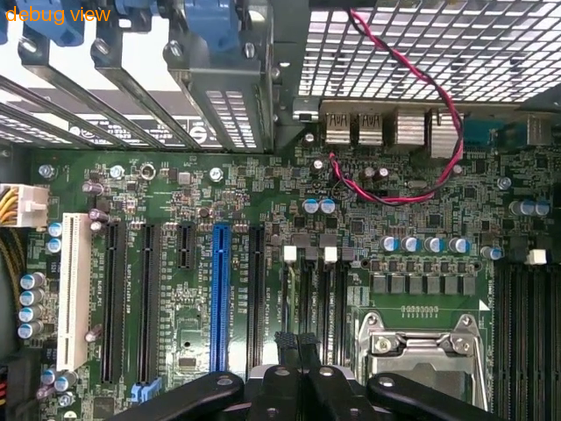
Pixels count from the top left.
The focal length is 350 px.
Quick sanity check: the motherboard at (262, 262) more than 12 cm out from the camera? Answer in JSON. {"value": true}
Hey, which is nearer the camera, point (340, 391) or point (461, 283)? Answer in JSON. {"value": "point (340, 391)"}
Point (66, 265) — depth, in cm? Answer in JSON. {"value_cm": 18.9}
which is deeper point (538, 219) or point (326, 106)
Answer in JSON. {"value": "point (538, 219)"}
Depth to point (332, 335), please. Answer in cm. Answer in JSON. {"value_cm": 20.2}
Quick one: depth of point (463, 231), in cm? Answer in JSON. {"value_cm": 20.6}
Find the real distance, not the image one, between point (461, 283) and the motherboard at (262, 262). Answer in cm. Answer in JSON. {"value_cm": 11.7}
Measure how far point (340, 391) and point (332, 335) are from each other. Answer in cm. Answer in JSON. {"value_cm": 11.7}
